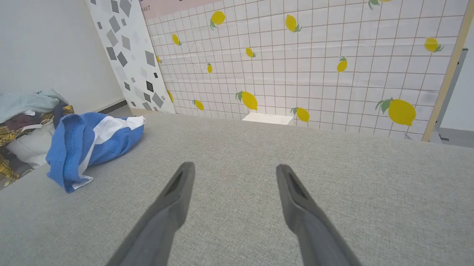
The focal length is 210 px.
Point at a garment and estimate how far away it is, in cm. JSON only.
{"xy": [94, 137], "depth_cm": 35.8}
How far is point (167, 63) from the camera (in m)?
1.159
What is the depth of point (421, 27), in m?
0.545
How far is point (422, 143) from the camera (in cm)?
29.2
